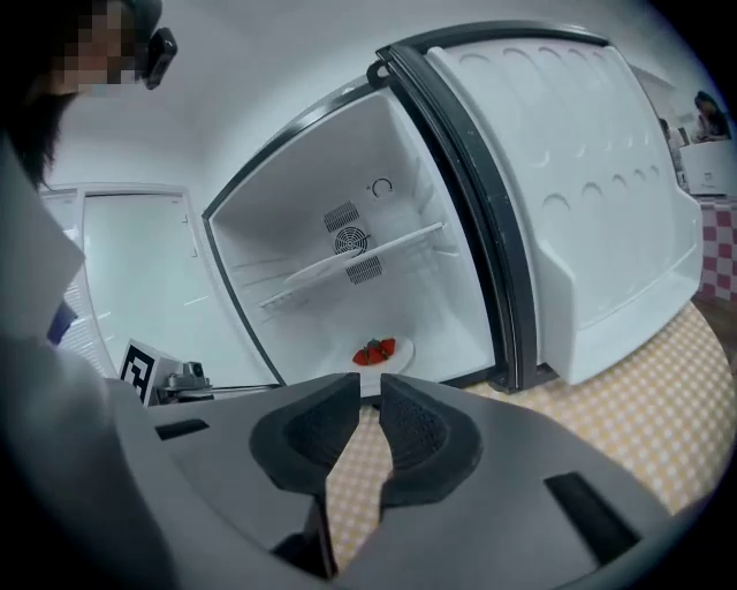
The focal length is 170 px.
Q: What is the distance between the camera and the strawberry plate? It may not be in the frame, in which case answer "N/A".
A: 33.4 centimetres
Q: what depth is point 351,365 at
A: 35.5 centimetres
